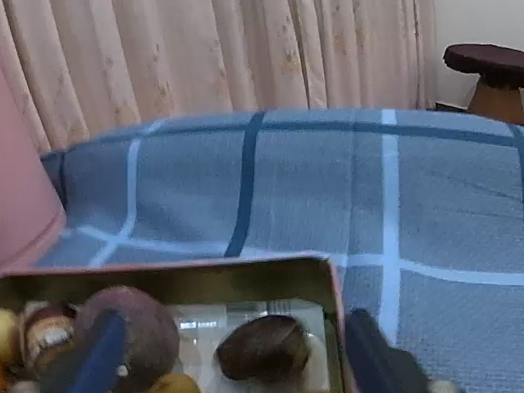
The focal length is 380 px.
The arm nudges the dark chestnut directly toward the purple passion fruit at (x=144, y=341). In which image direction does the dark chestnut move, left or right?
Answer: Left
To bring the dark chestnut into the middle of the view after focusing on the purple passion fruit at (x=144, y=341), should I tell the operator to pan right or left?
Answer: Right
